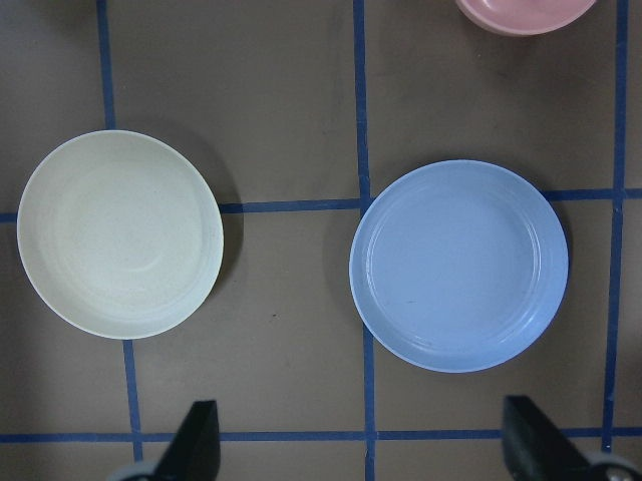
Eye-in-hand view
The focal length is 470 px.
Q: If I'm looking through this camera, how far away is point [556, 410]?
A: In this image, the depth of point [556, 410] is roughly 0.467 metres.
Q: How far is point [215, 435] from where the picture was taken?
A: The distance between the lens and point [215, 435] is 0.143 metres.
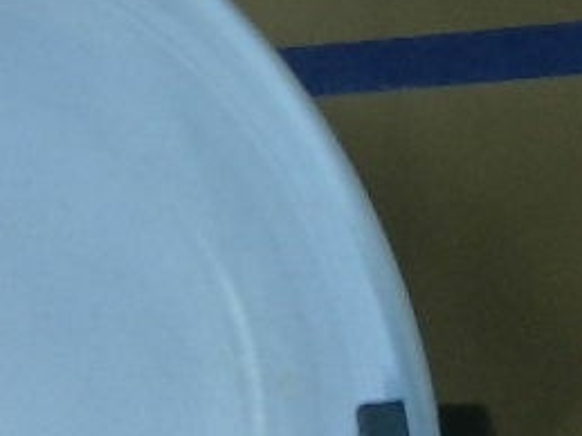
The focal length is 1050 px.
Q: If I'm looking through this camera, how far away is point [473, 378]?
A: In this image, the depth of point [473, 378] is roughly 0.207 metres.
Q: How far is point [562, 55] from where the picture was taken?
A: The distance between the lens and point [562, 55] is 0.188 metres.
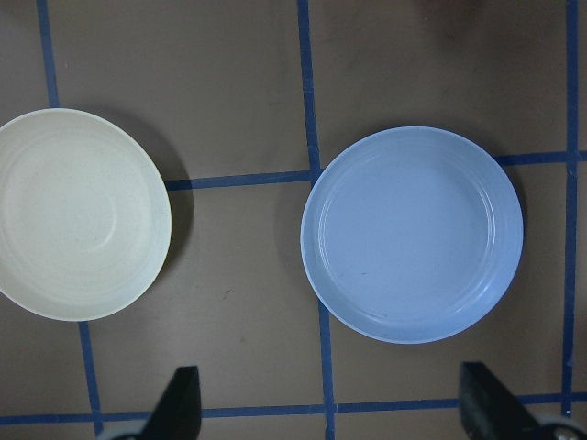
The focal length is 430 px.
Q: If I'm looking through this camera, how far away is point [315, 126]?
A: In this image, the depth of point [315, 126] is roughly 0.402 metres.
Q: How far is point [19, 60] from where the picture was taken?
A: The distance between the lens and point [19, 60] is 0.408 metres.
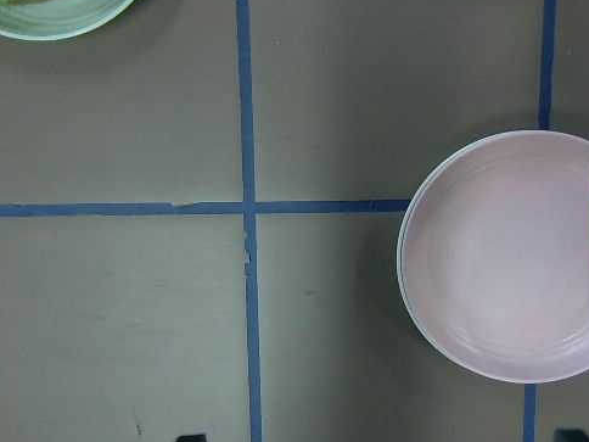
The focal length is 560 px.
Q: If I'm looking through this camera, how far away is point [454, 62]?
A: In this image, the depth of point [454, 62] is roughly 0.451 metres.
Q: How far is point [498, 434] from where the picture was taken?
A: The distance between the lens and point [498, 434] is 0.484 metres.
